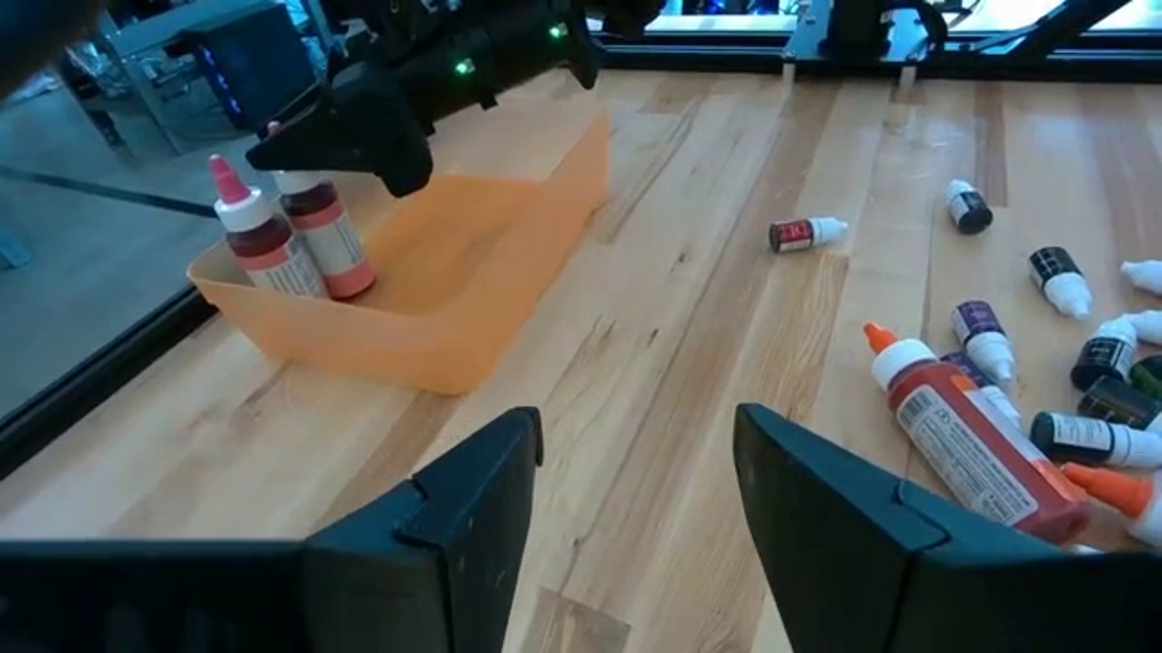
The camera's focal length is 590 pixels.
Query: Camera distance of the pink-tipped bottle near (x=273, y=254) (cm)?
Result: That's 34.0 cm.
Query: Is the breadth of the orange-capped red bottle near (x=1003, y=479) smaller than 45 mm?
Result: Yes
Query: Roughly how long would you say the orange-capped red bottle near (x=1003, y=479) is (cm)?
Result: Roughly 11.9 cm at its longest.
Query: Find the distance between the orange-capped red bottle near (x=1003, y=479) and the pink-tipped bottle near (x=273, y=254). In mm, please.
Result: Around 372 mm.
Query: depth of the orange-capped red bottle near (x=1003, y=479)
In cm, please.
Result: 21.7 cm, roughly.
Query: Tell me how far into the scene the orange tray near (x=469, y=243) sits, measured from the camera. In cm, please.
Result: It's about 43.9 cm away.
